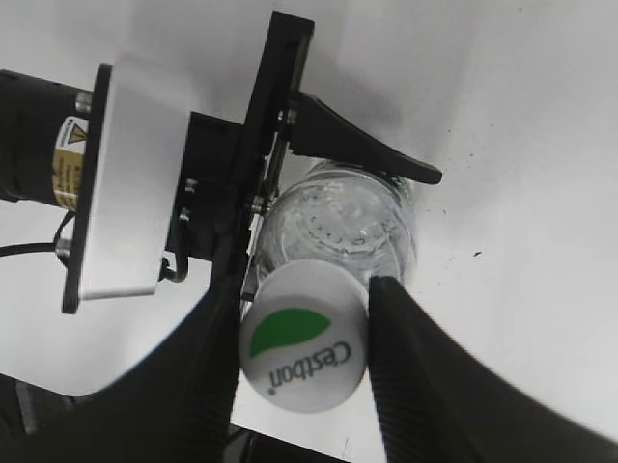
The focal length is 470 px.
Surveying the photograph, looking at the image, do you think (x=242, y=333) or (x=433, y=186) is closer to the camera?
(x=242, y=333)

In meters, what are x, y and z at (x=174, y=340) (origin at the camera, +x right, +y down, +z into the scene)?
(-0.025, 0.023, 0.088)

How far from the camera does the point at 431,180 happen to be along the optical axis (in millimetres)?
214

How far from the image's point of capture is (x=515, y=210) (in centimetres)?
25.4

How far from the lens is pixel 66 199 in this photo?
0.666ft

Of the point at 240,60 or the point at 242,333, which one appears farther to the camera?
the point at 240,60

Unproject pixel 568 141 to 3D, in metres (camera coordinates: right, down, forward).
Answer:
(0.128, -0.036, 0.237)

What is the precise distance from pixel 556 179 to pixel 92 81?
0.936 feet

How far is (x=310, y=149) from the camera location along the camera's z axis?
7.86 inches

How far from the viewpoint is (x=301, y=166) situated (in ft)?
0.925

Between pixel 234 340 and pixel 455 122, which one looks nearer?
pixel 234 340

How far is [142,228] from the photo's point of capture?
0.448 ft

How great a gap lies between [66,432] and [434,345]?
0.194 feet

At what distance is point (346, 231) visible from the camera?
0.167 metres

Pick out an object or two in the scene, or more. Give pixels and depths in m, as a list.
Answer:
- cap (305,353): 0.101 m

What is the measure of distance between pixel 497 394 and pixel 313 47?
0.227m

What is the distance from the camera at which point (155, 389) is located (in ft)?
0.239

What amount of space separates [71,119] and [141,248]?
9.0 cm
